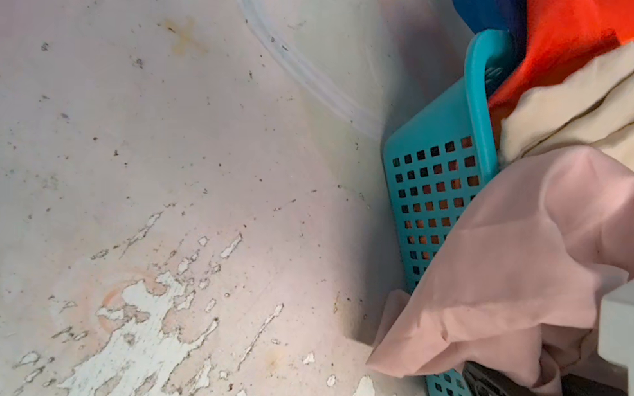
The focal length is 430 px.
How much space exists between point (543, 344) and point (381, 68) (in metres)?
0.221

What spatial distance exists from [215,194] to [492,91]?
0.168 meters

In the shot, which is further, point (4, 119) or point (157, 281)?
point (157, 281)

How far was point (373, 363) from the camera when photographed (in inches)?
10.15

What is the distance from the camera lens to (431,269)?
0.228 metres

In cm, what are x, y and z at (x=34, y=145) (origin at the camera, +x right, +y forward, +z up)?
(-11.6, 19.9, 2.0)

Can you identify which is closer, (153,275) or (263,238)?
(153,275)

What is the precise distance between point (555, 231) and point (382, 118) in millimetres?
174

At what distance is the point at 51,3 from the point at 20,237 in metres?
0.096

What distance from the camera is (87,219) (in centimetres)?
20.7

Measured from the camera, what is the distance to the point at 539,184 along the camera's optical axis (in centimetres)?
19.8

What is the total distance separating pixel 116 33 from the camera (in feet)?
0.739

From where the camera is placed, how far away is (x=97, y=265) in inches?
8.18

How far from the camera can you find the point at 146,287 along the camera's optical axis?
8.61 inches

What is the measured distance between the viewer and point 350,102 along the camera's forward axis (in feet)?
1.035

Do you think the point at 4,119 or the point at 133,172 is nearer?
the point at 4,119

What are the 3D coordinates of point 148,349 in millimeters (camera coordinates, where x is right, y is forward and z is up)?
(-79, 216, -69)
